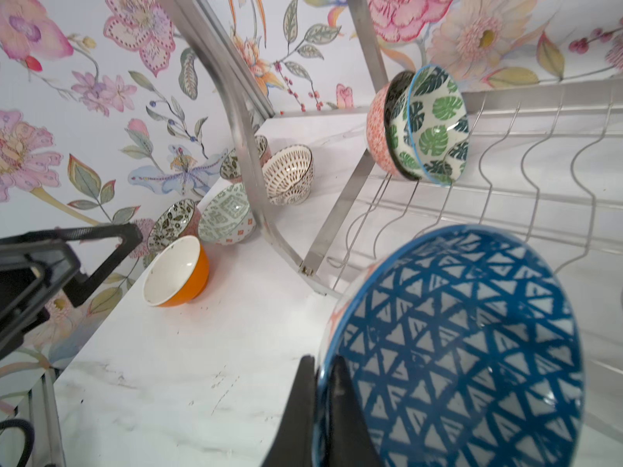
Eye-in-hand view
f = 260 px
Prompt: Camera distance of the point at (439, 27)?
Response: 37.9 cm

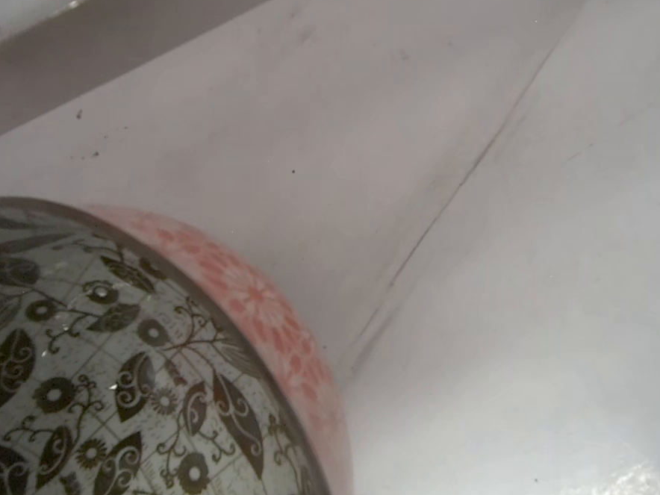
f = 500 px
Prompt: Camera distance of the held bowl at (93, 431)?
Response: 14.2 cm

